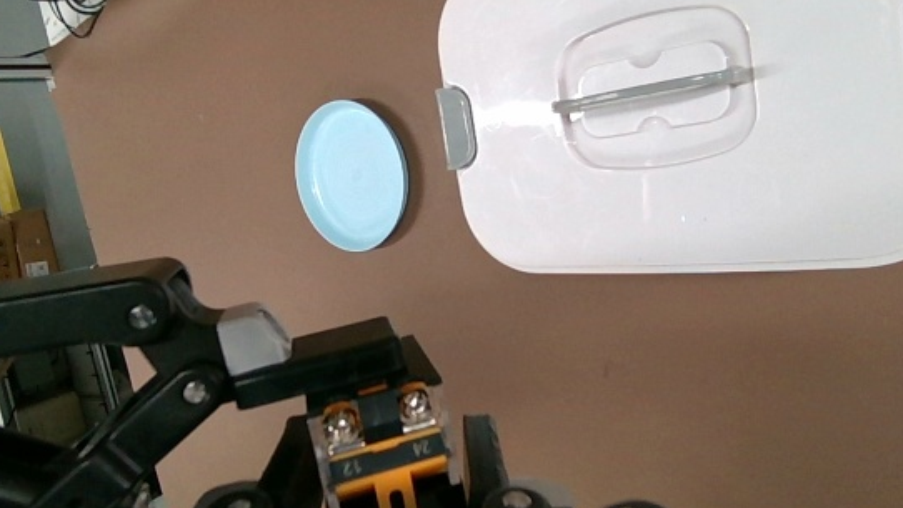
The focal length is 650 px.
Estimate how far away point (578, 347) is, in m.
0.644
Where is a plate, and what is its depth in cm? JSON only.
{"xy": [350, 154], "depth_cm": 78.0}
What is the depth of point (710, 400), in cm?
57.4
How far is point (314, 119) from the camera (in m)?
0.795
